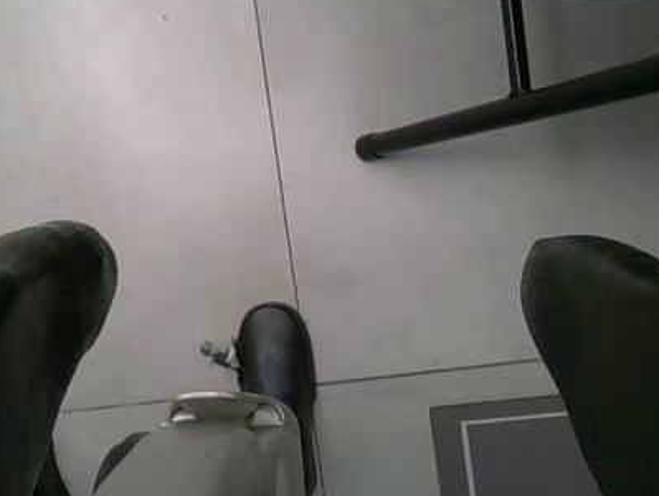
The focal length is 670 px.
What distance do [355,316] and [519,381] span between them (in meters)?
0.162

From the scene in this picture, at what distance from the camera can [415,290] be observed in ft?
2.118

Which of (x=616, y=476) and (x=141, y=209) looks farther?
(x=141, y=209)

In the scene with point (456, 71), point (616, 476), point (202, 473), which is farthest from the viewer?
point (456, 71)

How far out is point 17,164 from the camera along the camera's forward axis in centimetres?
63.0

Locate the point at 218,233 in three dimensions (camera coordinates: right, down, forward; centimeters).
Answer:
(-10.7, -1.4, 63.7)

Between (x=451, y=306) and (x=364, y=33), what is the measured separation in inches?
10.52

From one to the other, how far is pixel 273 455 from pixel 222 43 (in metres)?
0.438

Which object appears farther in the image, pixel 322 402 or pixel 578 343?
pixel 322 402

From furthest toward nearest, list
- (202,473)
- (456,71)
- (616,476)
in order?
(456,71)
(202,473)
(616,476)

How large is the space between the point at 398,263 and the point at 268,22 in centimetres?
25.9

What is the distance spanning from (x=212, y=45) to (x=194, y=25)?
0.026 metres

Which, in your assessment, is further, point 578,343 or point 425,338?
point 425,338

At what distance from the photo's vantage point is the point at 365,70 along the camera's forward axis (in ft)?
2.047

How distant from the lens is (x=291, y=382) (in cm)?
62.0

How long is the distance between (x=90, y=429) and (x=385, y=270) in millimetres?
331

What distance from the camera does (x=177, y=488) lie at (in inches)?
9.32

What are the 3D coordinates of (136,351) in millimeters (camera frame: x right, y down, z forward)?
(-190, 101, 648)

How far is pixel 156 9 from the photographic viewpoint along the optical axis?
0.618 m

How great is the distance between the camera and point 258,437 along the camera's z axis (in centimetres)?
30.6

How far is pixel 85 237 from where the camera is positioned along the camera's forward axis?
0.312ft

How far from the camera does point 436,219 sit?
0.639 m

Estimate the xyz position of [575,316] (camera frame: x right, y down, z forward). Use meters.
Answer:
(0.033, 0.009, 0.095)
